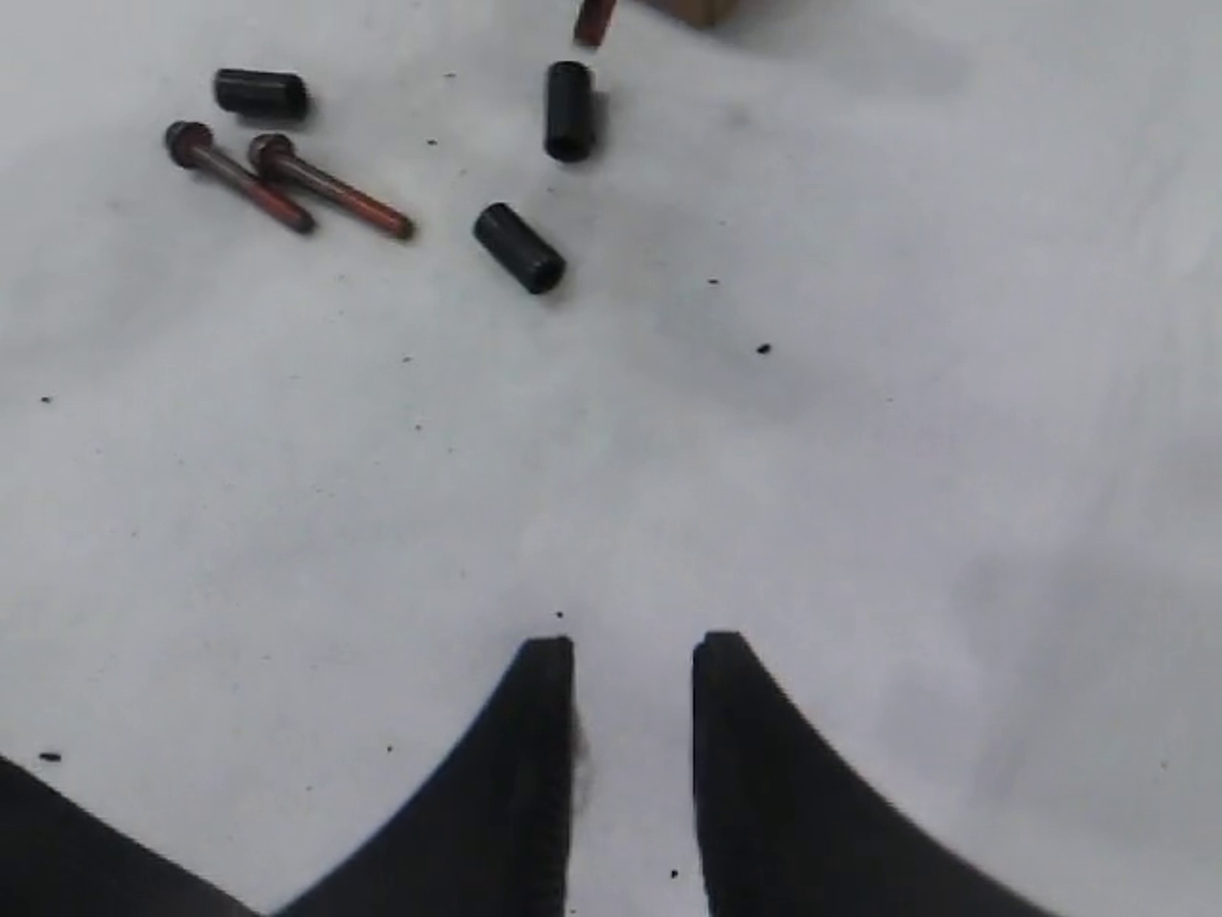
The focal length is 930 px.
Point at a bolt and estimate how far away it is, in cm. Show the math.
Location: (188, 138)
Opposite edges: (170, 126), (292, 230)
Size in pixels = √((292 − 170)² + (230 − 126)²) = 160 px
Physical size ≈ 6.8 cm
Depth = focal length × physical size / size in pixels = 930 × 6.8 / 160 = 39.5 cm
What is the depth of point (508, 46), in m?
0.391
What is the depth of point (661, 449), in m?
0.328
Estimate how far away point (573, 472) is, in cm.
33.1
